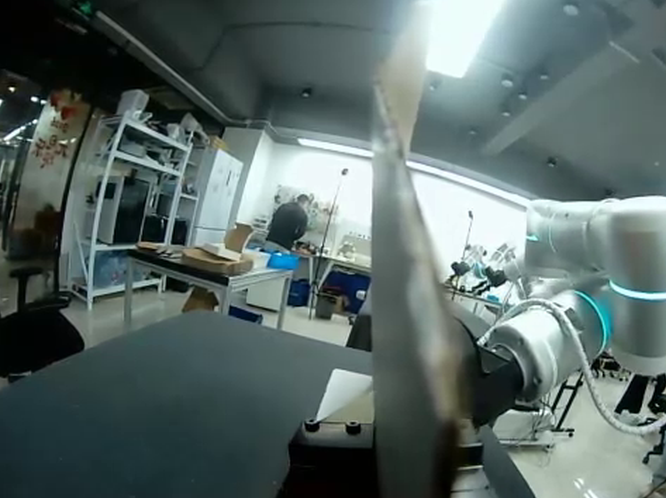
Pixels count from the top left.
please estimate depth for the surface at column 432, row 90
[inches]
around 129.5 inches
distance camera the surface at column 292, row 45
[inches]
around 118.0 inches
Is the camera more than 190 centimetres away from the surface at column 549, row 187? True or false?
true
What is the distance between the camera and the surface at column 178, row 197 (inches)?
around 118.0 inches
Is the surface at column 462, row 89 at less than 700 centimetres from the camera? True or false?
true
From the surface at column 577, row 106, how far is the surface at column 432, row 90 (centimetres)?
around 181.9 centimetres
